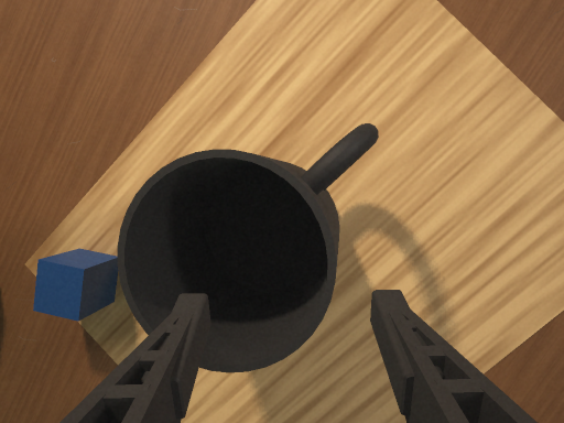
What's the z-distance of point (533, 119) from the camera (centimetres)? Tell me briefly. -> Roughly 21.5 centimeters.
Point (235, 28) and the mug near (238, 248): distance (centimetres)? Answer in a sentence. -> I get 13.1 centimeters.
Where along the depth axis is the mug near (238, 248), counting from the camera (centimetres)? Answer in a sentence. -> It's roughly 24.3 centimeters from the lens.
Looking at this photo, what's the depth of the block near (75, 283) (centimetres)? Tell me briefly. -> Around 22.6 centimeters.
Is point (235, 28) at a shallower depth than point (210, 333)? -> No
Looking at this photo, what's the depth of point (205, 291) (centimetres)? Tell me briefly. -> Depth: 20.8 centimeters.
